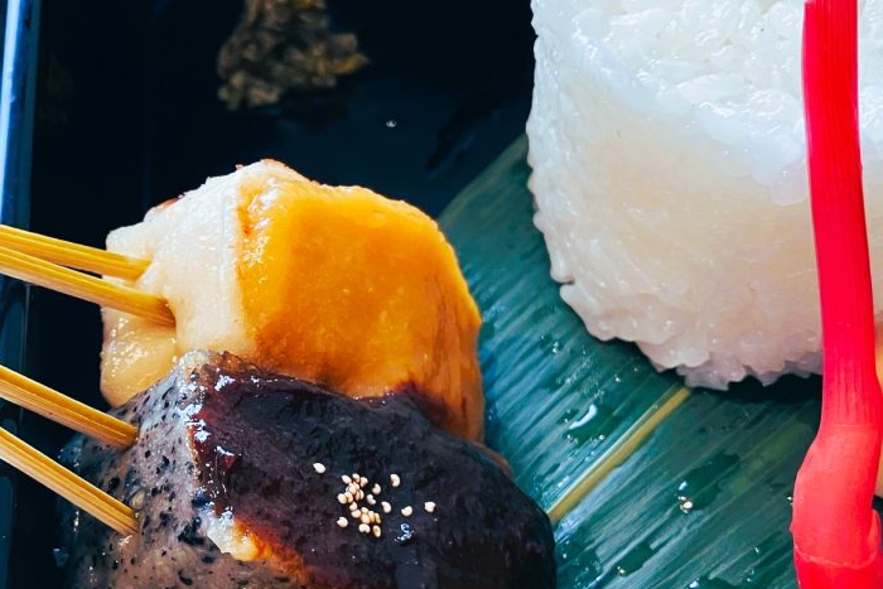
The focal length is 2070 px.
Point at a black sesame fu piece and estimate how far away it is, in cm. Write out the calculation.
Pixel: (297, 519)
Edges: (64, 503), (553, 537)
Apparent size = sqrt((553 - 64)**2 + (537 - 503)**2) = 490 px
Physical size ~ 4.1 cm
Distance from the camera = focal length * physical size / apparent size = 2070 * 4.1 / 490 = 17.3 cm
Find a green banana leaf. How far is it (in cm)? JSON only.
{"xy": [642, 507], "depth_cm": 19.8}
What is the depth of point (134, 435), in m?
0.18
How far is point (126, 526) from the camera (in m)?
0.17
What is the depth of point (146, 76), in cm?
22.9
